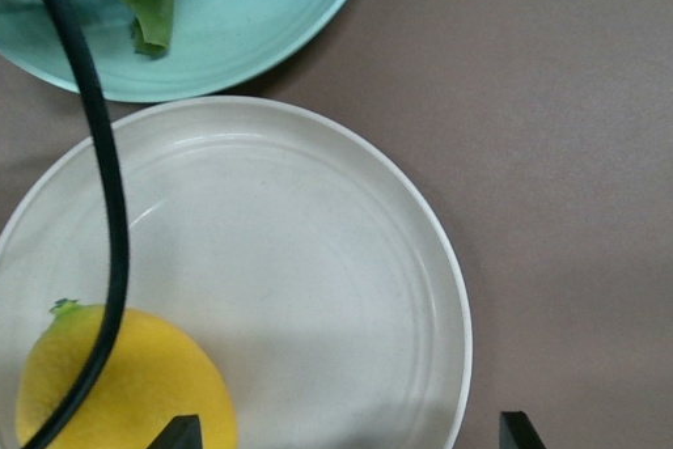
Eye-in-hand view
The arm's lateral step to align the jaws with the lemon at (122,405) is 7.4 cm left.
